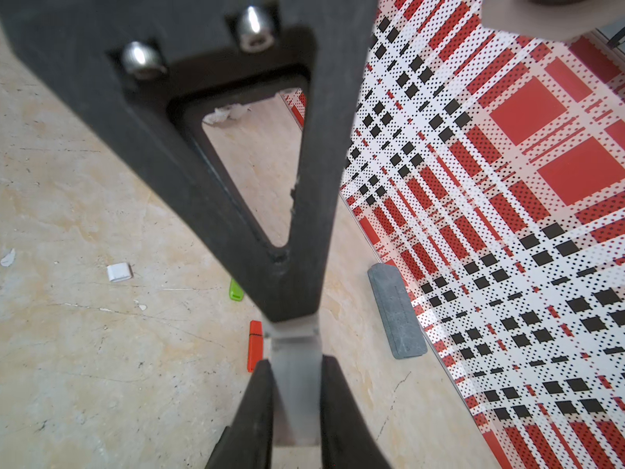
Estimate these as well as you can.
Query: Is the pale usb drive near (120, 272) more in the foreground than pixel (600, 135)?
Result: yes
